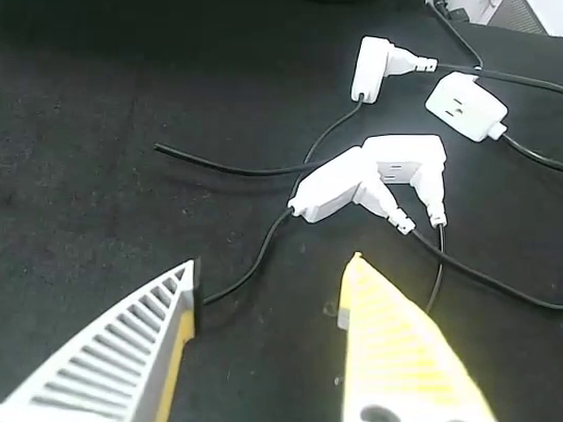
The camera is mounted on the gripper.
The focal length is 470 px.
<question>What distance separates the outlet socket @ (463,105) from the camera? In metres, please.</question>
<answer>0.335</answer>
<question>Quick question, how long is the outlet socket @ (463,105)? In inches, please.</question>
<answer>2.2</answer>
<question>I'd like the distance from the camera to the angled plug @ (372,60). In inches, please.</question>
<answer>13.5</answer>
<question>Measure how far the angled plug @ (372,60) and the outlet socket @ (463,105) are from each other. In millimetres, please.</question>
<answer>71</answer>
